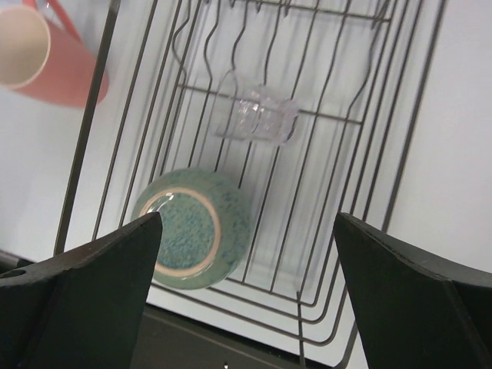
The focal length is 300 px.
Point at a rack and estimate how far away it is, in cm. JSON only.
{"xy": [344, 59], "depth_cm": 32.3}
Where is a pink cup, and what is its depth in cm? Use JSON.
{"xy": [47, 64], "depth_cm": 28.0}
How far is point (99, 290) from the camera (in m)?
0.090
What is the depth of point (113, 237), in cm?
10.8
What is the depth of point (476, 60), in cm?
29.8
